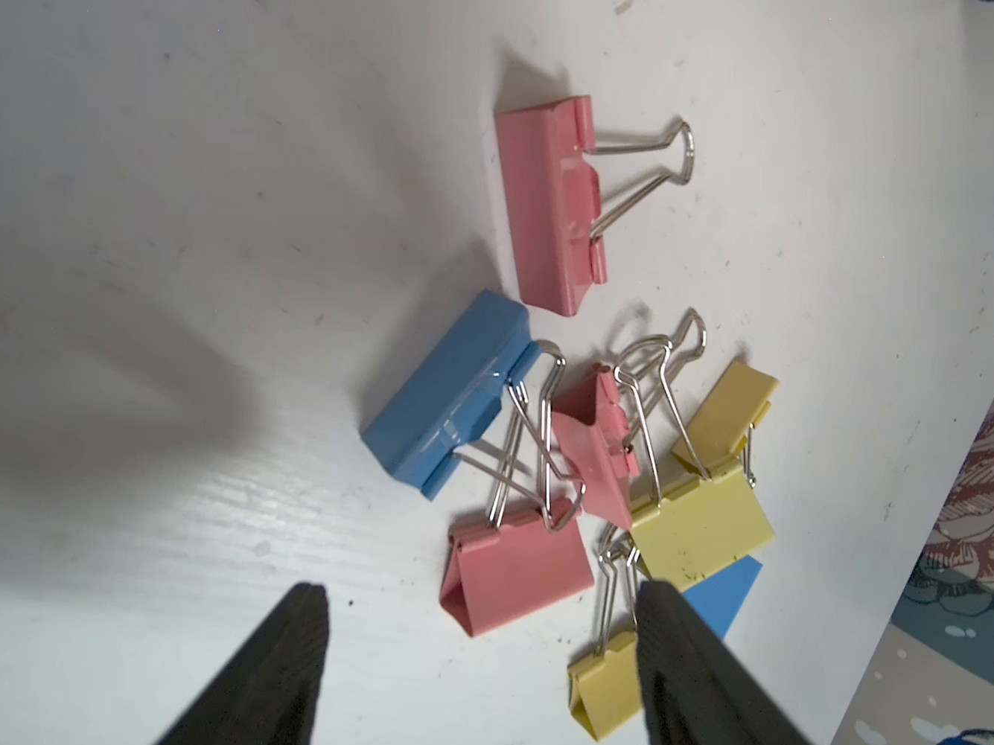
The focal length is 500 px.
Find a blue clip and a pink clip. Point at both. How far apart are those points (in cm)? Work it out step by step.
Blue clip: at (451, 396), depth ≈ 12.6 cm
Pink clip: at (516, 577), depth ≈ 16.0 cm
Offset in the image plane ≈ 6.2 cm
Depth offset = 16.0 − 12.6 = 3.4 cm
Distance = √(offset in the image plane² + depth offset²) = √(6.2² + 3.4²) = 7.1 cm
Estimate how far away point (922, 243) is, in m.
0.324
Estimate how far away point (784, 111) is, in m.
0.202
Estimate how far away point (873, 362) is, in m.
0.326
